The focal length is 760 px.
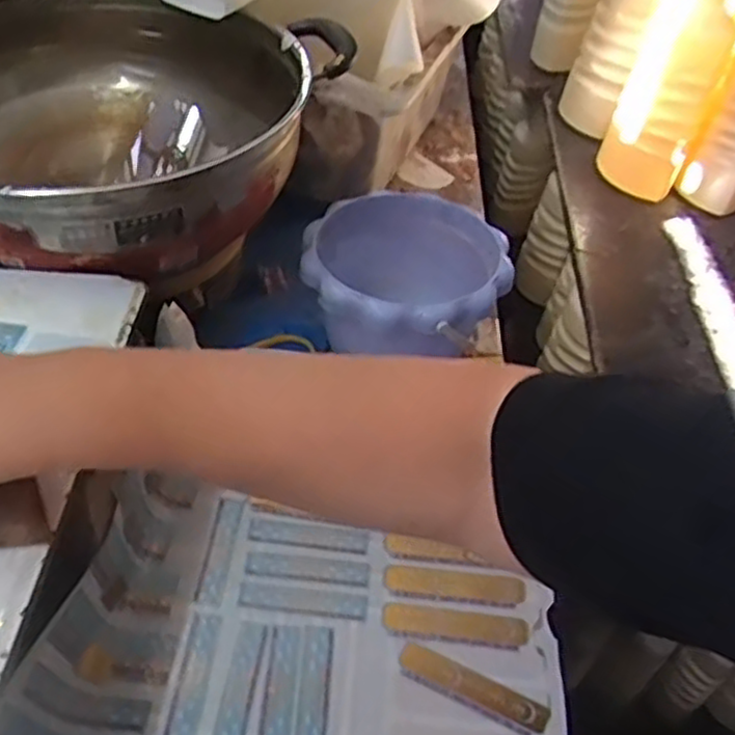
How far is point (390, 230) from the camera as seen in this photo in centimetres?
64.1

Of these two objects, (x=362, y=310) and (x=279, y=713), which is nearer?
(x=279, y=713)

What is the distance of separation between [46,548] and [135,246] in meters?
0.21

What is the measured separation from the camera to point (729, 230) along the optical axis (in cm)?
81.1

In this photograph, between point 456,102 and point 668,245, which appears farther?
point 456,102

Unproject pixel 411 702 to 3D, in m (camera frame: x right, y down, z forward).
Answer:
(0.026, 0.200, 0.443)

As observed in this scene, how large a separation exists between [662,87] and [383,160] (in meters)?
0.28

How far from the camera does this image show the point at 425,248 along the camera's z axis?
24.94 inches

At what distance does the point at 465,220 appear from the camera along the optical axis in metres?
0.61

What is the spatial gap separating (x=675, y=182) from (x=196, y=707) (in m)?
0.72

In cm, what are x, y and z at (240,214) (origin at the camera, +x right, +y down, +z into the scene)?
(-8.8, -10.5, 52.6)

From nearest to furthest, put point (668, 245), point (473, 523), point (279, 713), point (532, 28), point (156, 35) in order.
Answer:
point (473, 523)
point (279, 713)
point (156, 35)
point (668, 245)
point (532, 28)

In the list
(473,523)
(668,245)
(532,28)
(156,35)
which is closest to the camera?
(473,523)

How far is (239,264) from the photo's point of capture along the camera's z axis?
2.243ft

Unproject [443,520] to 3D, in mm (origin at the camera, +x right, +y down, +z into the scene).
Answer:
(36, 74, 361)

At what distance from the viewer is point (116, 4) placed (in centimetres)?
67.2

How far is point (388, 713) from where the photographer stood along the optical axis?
0.44 meters

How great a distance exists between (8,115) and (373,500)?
0.47m

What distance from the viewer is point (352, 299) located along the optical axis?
53.4cm

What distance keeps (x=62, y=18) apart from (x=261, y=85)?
0.19m

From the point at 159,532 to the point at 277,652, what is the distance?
121mm

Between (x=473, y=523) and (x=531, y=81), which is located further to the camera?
(x=531, y=81)

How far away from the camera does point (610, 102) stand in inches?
32.80
